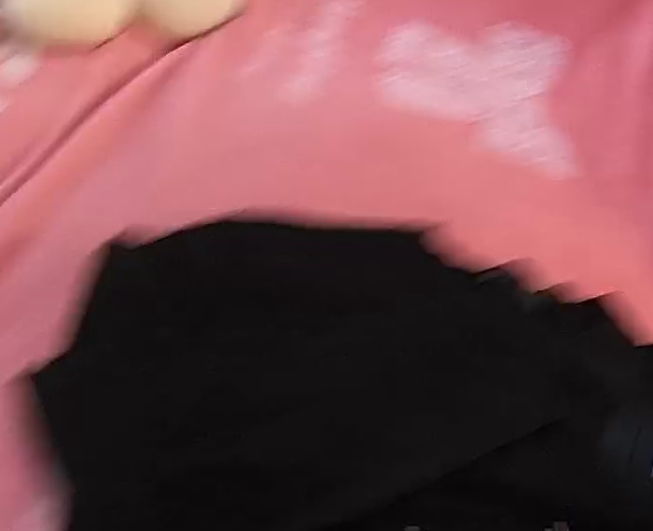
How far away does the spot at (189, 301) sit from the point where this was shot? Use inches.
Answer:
About 11.5 inches from the camera.
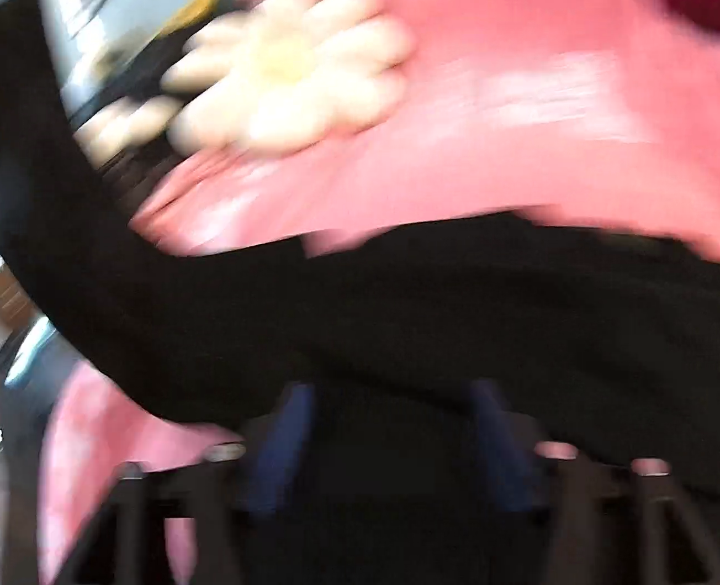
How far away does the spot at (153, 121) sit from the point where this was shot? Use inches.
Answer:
About 21.7 inches from the camera.
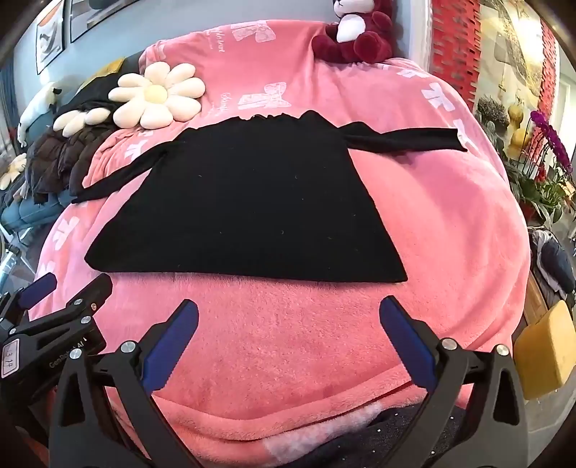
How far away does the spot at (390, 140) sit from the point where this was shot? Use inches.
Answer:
About 18.2 inches from the camera.
